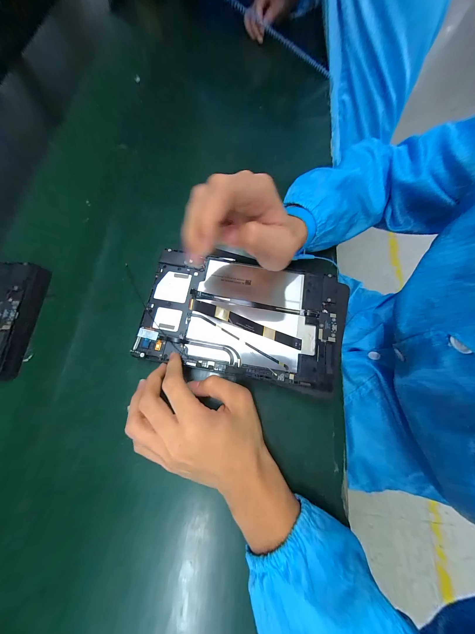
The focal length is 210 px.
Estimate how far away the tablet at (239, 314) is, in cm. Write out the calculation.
Opposite edges: (148, 299), (342, 341)
True size ≈ 25.0 cm
Apparent size = √((342 - 148)² + (341 - 299)²) = 198 px
Distance from the camera = focal length · true size / apparent size = 210 · 25.0 / 198 = 26.5 cm
